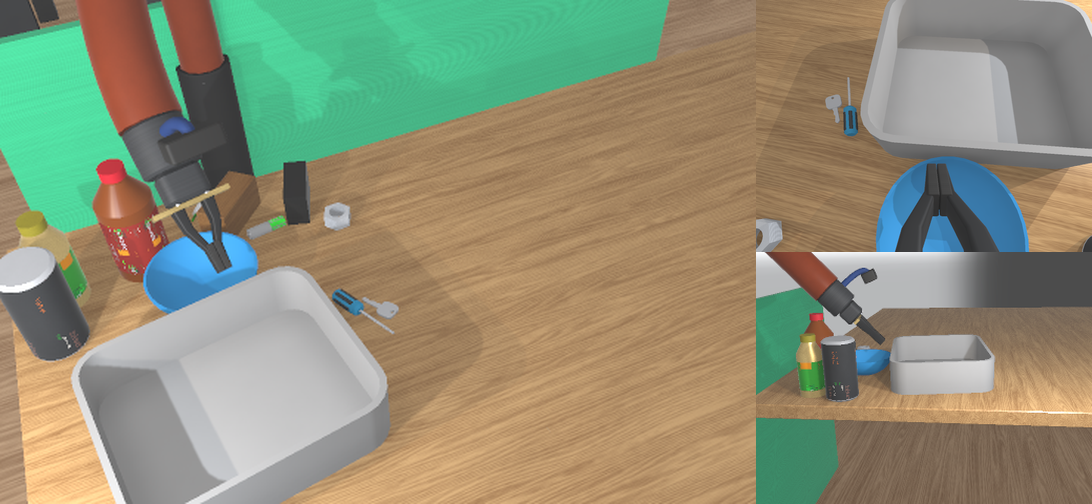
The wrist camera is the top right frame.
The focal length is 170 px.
Question: Say the depth of the key at pixel (834, 105). A rough figure will do. Tell me briefly.
Answer: About 24 cm from the camera.

Question: I'm trying to aim at the key at pixel (834, 105) — tell me the sideways and up/down shift. A rough figure will do. Tell me briefly.
Answer: That's 14 cm left and 3 cm up.

Question: How far in front of the tool tip does the bin at pixel (982, 82) sit along the tool axis, ignoring sideways offset? A rough figure will do. Tell me briefly.
Answer: 15 cm or so.

